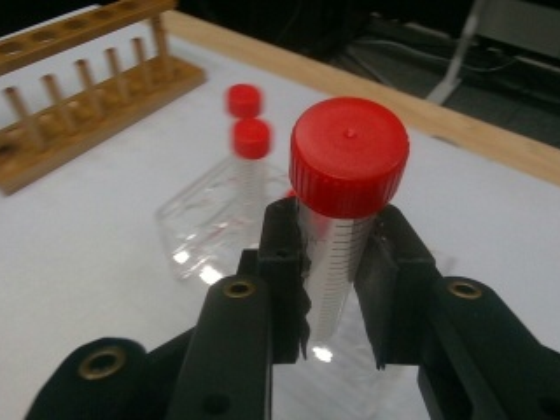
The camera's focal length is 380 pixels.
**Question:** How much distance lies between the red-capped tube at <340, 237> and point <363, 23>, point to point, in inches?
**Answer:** ~80.1in

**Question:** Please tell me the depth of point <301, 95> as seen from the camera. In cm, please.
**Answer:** Roughly 43.8cm.

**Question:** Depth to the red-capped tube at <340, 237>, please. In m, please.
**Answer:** Somewhere near 0.080m.

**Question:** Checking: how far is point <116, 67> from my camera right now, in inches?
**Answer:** Roughly 13.9in from the viewpoint.

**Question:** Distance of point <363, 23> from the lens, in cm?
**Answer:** That's 185.0cm.

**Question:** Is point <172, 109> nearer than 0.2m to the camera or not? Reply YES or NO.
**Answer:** NO.

